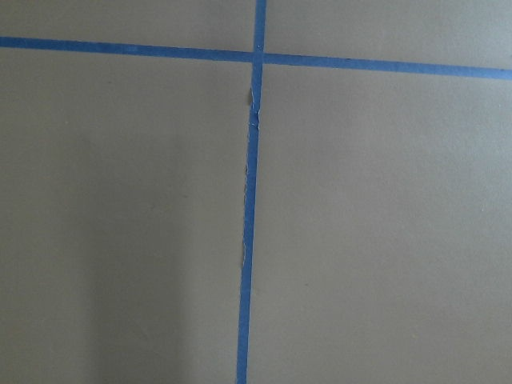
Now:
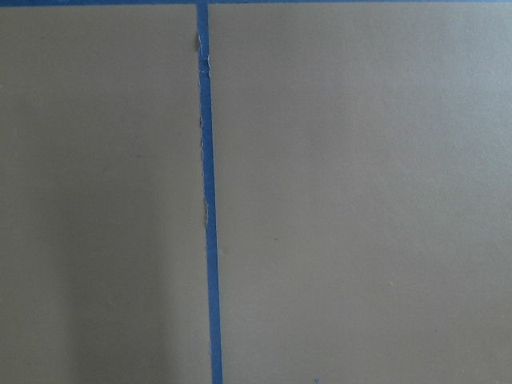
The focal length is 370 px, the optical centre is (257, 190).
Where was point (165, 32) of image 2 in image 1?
[221, 86]
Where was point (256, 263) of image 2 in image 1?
[286, 306]
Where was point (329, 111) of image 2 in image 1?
[366, 169]
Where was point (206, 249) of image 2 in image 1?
[240, 288]
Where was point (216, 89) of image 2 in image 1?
[263, 140]
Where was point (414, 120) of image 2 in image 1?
[444, 183]
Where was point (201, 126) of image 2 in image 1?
[246, 173]
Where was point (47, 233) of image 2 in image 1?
[94, 261]
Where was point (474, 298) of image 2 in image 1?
[491, 357]
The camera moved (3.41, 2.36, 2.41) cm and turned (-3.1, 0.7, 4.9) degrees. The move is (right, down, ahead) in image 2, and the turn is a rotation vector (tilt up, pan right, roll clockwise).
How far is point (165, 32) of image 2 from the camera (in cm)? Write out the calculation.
Same point in image 1: (221, 86)
Lens distortion: small
Corrected for the turn = (221, 86) rotated by (3.1, -0.7, -4.9) degrees = (206, 68)
Shift in x = 206 - 165 = 41 px
Pixels from centre = 206 - 257 = -51 px
Depth = (focal length * move right - pixels from centre * move ahead) / shift = (370 * 3.41 - (-51) * 2.41) / 41 = (1261.7 - (-122.91)) / 41 = 1384.61 / 41 = 33.8 cm
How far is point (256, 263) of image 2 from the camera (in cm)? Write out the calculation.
Same point in image 1: (286, 306)
Lens distortion: small
Corrected for the turn = (286, 306) rotated by (3.1, -0.7, -4.9) degrees = (290, 282)
Shift in x = 290 - 256 = 34 px
Pixels from centre = 290 - 257 = 33 px
Depth = (focal length * move right - pixels from centre * move ahead) / shift = (370 * 3.41 - 33 * 2.41) / 34 = (1261.7 - 79.53) / 34 = 1182.17 / 34 = 34.8 cm
